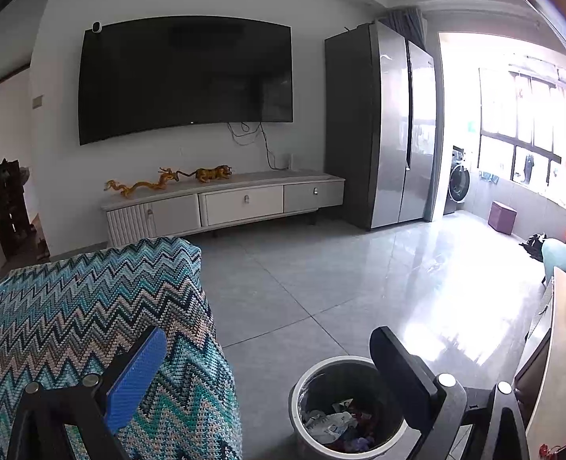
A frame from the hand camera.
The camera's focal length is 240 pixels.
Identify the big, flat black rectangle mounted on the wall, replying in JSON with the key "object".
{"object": "television"}
How far away does the grey fridge near (387, 125) sit from the point where this was shot? [metres] Tell me briefly.
Close to 1.58 meters.
Given 4 meters, is the TV cabinet near (225, 204) nearer the camera than that?
yes
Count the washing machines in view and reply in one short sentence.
There is one washing machine in view.
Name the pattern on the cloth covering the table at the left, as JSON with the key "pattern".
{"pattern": "zigzag"}
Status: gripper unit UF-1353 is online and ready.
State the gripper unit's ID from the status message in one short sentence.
The gripper unit's ID is UF-1353.
